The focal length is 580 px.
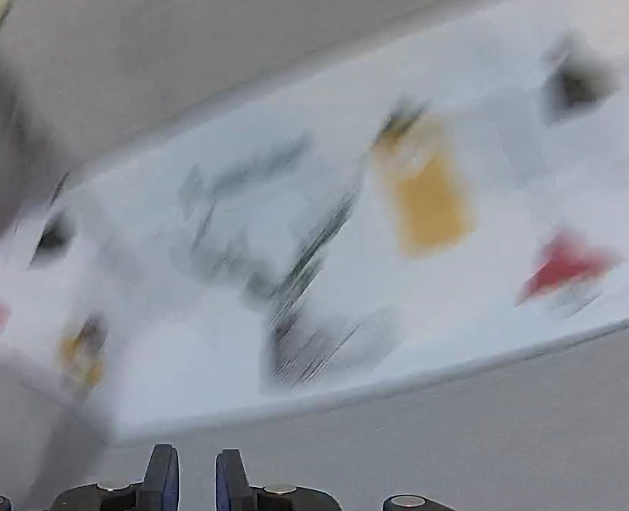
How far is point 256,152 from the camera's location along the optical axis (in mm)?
547

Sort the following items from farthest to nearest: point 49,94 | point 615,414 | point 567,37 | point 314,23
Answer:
point 49,94 > point 314,23 > point 567,37 > point 615,414

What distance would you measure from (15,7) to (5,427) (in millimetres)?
476

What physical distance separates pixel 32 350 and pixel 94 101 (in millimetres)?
262

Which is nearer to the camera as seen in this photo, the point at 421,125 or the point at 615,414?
the point at 615,414

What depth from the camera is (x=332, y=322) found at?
0.519 m

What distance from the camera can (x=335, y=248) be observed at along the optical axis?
0.534m

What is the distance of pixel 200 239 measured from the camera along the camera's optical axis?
57.2 cm

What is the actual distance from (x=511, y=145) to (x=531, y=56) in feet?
0.276

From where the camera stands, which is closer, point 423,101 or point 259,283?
point 423,101

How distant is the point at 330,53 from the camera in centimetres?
51.1

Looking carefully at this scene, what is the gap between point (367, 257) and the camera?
0.522 metres

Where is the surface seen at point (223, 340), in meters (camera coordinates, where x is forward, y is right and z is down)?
(0.554, -0.088, 0.082)

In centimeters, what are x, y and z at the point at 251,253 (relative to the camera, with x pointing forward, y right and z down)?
(56.6, -6.1, -0.2)

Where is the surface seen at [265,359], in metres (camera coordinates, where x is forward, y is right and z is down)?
(0.521, -0.044, 0.094)

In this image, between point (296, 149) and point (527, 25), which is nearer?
point (527, 25)

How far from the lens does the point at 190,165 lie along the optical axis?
21.93 inches

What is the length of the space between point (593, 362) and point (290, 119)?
0.335 metres

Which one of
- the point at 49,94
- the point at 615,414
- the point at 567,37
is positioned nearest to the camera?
the point at 615,414

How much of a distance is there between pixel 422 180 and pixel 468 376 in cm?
17.8

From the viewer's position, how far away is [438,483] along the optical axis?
354mm

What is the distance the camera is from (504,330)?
44.4 centimetres

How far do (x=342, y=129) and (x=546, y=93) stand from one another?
191 millimetres
